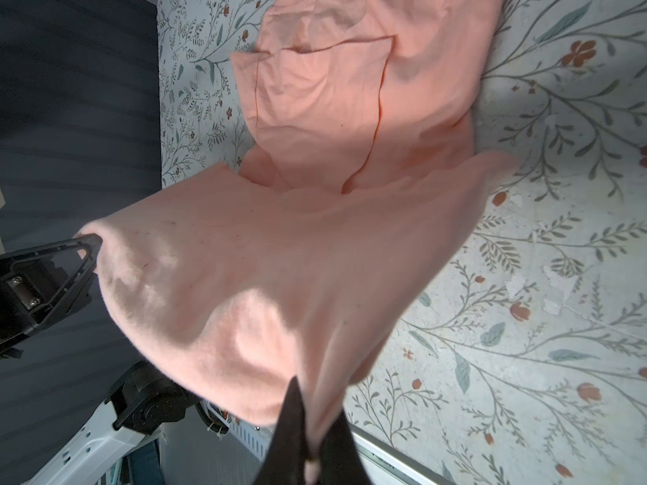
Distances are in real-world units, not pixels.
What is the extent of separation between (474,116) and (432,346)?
7.26 inches

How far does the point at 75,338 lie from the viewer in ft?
1.89

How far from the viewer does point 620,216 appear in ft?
0.56

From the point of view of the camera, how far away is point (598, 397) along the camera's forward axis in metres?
0.18

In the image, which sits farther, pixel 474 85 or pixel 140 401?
pixel 140 401

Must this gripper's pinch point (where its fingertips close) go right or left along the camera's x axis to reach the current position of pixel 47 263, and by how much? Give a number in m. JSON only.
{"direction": "left", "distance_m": 0.248}

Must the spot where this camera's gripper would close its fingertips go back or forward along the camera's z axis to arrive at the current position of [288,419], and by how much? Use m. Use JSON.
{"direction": "back", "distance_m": 0.023}

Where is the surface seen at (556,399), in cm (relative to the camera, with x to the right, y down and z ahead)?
(16.2, 10.2, 19.7)

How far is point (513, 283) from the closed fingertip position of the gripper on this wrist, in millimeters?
185

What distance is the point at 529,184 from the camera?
198mm

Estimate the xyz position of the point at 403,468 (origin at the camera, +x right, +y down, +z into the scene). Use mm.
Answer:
(78, 206, 273)

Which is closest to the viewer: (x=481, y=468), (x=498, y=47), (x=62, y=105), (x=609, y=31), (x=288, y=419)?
(x=288, y=419)

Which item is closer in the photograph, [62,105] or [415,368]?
[415,368]

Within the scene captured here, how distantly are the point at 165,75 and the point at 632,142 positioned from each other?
0.72 metres

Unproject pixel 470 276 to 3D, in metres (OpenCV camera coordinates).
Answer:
(0.119, 0.026, 0.226)

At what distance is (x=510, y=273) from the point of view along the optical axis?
0.21m

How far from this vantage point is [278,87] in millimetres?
322

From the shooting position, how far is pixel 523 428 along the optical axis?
0.21m

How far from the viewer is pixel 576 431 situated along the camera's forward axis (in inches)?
7.52

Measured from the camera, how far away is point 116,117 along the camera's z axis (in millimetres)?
598

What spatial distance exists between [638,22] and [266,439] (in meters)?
0.54

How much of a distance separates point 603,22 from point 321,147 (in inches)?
8.50

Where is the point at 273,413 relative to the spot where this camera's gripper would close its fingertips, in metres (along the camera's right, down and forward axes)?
(-0.018, 0.022, 0.025)

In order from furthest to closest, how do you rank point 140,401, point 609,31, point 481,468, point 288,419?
point 140,401 > point 481,468 > point 609,31 > point 288,419

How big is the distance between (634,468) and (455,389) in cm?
10.0

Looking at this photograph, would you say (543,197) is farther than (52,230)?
No

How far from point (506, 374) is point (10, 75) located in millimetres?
845
